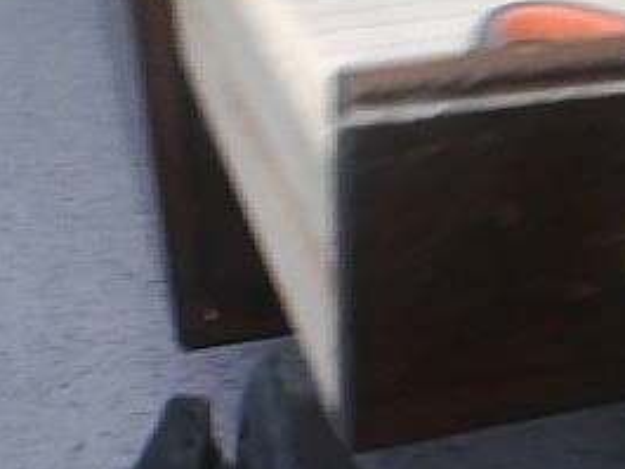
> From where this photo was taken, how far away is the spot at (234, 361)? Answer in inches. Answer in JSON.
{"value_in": 16.0}
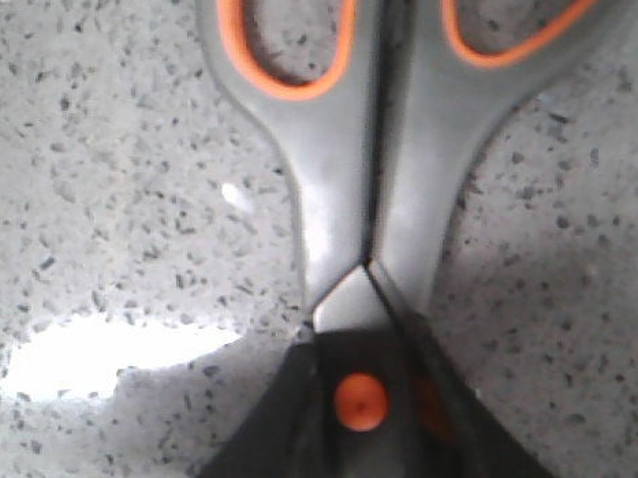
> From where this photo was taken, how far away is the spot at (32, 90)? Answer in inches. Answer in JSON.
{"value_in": 5.1}
